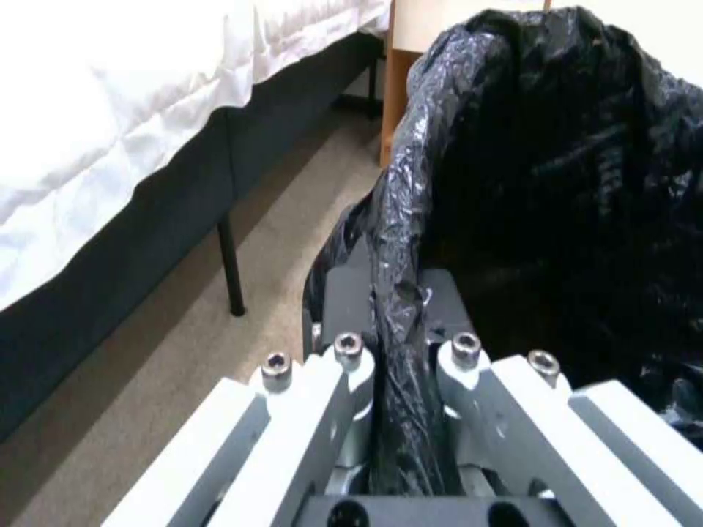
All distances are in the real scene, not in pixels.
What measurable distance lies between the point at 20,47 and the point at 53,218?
0.084 m

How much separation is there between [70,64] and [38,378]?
217mm

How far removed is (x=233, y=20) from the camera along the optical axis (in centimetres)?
40.9

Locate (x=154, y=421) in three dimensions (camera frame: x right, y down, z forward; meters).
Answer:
(-0.300, 0.184, 0.548)

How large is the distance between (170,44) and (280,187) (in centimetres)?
69.6

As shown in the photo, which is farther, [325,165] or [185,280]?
[325,165]

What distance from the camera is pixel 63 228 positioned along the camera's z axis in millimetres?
262

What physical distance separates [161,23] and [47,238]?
0.563 feet

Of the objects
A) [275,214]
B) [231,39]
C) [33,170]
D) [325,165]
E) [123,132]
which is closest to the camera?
[33,170]

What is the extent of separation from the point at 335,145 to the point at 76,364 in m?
0.981

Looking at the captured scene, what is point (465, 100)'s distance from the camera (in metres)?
0.143

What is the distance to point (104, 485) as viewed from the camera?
0.483m

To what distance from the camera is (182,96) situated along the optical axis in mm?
361

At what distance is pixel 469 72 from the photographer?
143 millimetres

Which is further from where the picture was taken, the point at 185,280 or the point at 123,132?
the point at 185,280

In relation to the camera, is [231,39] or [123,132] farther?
[231,39]

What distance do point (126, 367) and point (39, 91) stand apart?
0.468 meters

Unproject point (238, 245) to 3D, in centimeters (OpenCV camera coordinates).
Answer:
(-26.3, -3.1, 84.6)

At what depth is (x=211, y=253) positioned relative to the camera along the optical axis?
0.820 m

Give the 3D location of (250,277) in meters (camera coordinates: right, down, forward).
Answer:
(-0.216, 0.023, 0.775)

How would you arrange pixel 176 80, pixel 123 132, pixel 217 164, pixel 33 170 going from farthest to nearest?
pixel 217 164, pixel 176 80, pixel 123 132, pixel 33 170

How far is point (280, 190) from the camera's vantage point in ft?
3.339

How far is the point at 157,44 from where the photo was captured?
32.0cm
